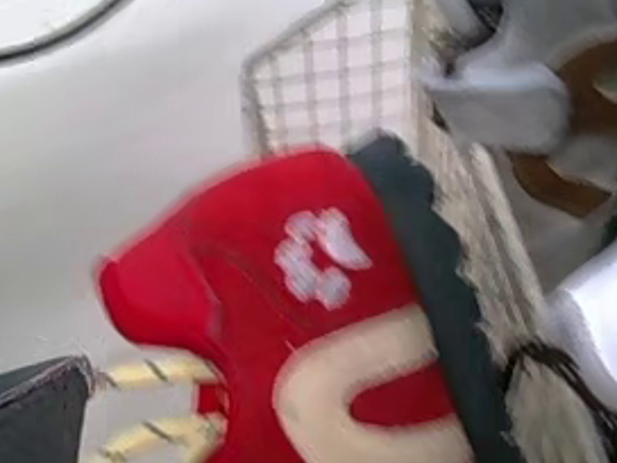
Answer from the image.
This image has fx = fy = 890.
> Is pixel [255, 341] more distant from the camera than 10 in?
no
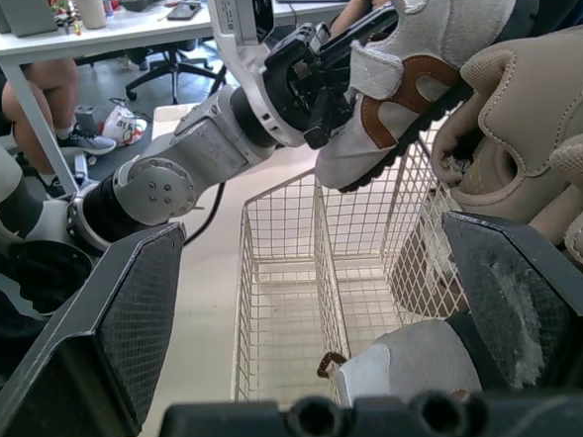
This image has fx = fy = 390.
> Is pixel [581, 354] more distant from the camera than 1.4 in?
yes
